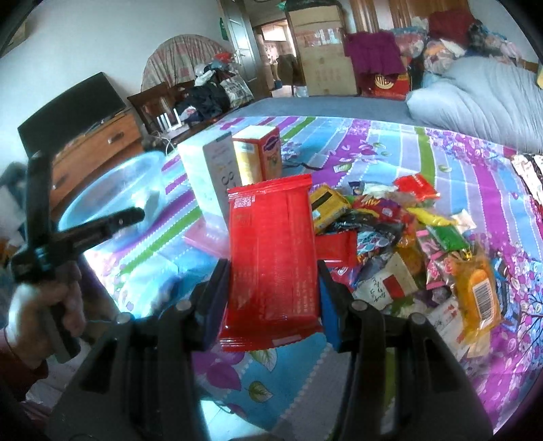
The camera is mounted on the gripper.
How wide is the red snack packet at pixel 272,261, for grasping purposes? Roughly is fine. 5 cm
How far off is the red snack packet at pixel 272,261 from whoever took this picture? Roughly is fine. 11 cm
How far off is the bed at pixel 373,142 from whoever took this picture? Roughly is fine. 56 cm
